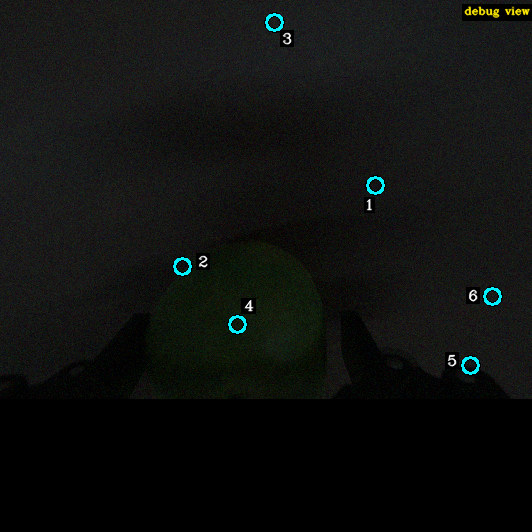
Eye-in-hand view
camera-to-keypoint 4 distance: 118 mm.
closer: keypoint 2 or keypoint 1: Keypoint 1.
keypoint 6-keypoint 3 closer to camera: Keypoint 3.
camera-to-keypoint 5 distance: 184 mm.
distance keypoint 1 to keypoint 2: 109 mm.
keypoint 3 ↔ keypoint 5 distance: 210 mm.
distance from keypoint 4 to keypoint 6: 139 mm.
